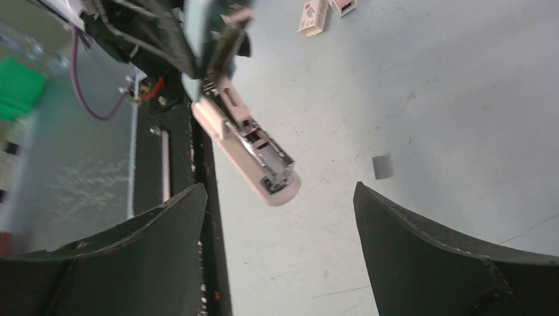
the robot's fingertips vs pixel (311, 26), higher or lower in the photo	lower
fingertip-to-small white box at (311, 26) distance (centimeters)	33
